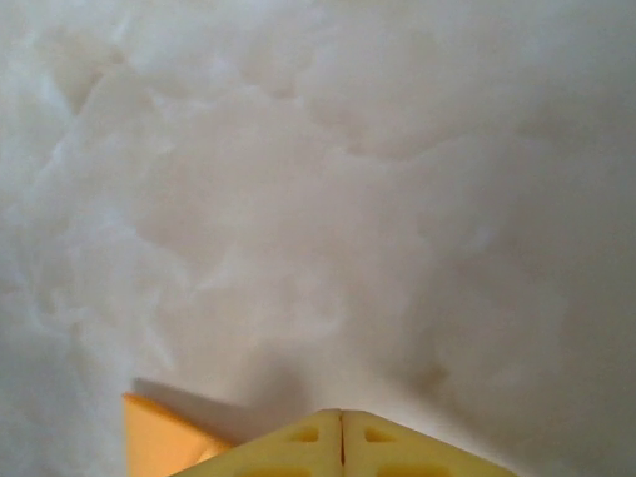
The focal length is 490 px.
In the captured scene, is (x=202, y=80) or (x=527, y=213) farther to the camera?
(x=202, y=80)

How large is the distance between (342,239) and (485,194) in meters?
0.03

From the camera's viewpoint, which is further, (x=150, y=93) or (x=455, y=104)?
(x=150, y=93)

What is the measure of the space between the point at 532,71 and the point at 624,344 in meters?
0.05

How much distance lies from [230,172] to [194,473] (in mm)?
78

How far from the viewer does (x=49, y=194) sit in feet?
0.60

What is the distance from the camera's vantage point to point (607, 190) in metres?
0.08

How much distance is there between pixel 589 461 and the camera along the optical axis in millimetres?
83

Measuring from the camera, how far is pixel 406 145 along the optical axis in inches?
3.91

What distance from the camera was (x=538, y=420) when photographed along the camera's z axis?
0.09 meters

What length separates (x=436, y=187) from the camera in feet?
0.32

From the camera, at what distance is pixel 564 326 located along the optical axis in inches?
3.30

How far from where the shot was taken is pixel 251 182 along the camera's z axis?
4.90 inches

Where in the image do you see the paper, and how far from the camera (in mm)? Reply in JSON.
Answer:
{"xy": [155, 442], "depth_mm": 149}

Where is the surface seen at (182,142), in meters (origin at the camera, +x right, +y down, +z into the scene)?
(-0.038, -0.027, 0.139)

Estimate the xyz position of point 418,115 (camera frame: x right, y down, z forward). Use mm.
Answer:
(20, -24, 97)

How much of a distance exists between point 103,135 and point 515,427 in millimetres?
144

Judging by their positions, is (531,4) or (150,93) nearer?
(531,4)
